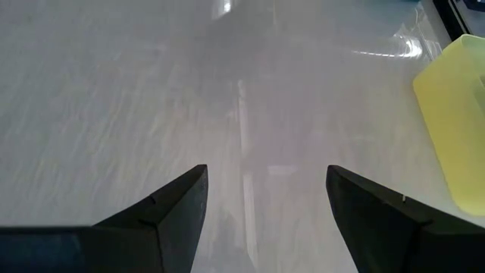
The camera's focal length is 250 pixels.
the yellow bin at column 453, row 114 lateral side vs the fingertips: right
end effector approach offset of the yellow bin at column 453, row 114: 15.1 cm
